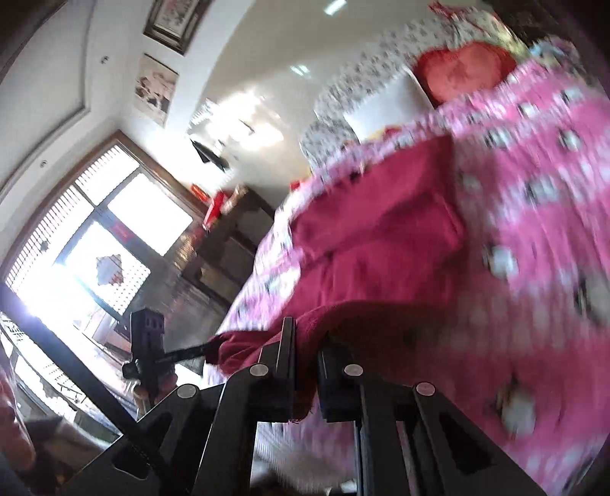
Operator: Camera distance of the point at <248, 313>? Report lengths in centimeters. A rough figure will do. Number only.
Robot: 57
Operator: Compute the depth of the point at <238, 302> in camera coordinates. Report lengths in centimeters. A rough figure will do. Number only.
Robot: 63
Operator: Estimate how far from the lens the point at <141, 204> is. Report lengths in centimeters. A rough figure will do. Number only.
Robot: 233
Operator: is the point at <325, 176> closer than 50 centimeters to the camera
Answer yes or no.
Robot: no
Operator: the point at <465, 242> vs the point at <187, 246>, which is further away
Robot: point at <187, 246>
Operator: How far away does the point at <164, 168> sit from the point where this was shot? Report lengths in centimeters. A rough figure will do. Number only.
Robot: 251
